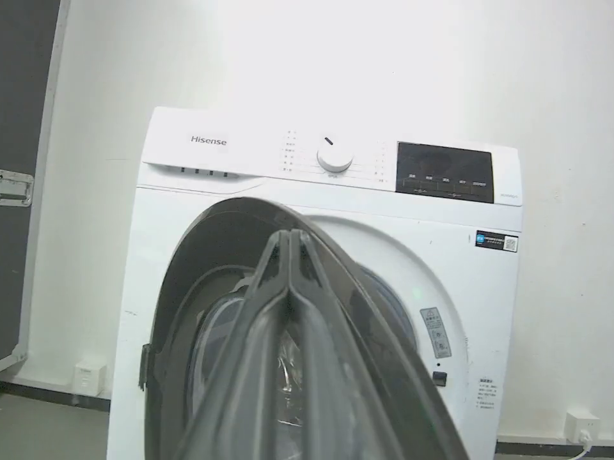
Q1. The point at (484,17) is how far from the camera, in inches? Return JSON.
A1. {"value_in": 37.0}

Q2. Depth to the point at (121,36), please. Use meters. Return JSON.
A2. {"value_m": 0.962}

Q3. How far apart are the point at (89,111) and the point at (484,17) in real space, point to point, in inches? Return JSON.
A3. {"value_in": 50.7}

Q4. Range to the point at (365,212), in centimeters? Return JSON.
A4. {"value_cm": 47.6}

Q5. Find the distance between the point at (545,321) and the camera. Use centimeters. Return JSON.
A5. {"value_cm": 103.3}

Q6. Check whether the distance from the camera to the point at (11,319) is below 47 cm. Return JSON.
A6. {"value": false}

